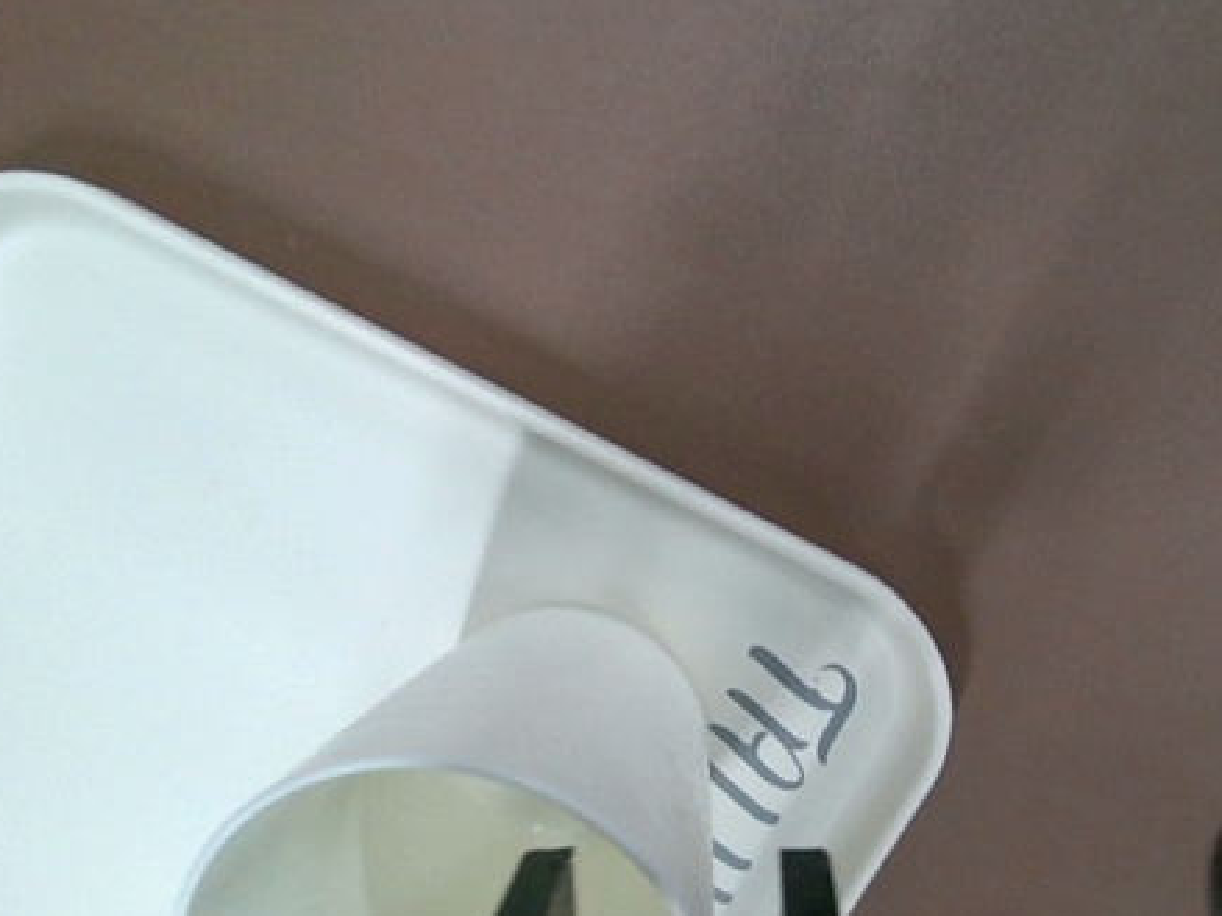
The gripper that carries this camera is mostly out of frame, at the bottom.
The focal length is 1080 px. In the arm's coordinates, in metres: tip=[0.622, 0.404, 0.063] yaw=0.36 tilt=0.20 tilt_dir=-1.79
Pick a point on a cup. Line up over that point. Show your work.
Cup: at (549, 733)
Where the gripper would land: (692, 829)
Error right in the picture ≈ -0.019 m
Error up in the picture ≈ 0.025 m
Picture right, in the arm's axes = (cos(yaw), sin(yaw)) = (cos(0.36), sin(0.36)) = (0.936, 0.352)
Picture up, in the arm's axes = (-sin(yaw), cos(yaw)) = (-0.352, 0.936)
Move = error right × picture right + error up × picture up = -0.019 × (0.936, 0.352) + 0.025 × (-0.352, 0.936) = (-0.027, 0.017) m
Goal = tip + move = (0.622, 0.404) + (-0.027, 0.017) = (0.595, 0.421) m
Distance to move = √((-0.027)² + 0.017²) = 0.032 m
Lined up already (within 0.02 m)? 0.032 ≥ 0.02, so no
